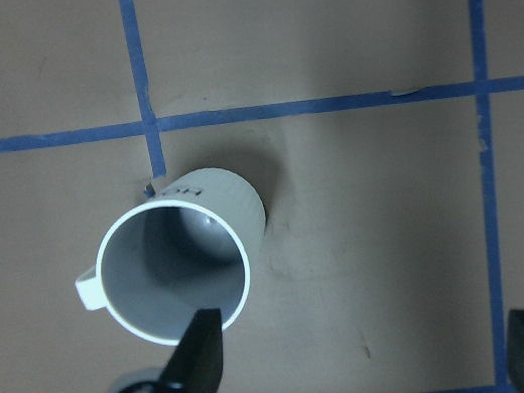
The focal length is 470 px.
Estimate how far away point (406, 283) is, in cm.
30.6
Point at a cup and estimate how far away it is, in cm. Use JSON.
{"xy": [177, 256], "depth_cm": 29.4}
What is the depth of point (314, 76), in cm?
28.1
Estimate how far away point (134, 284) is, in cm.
25.3
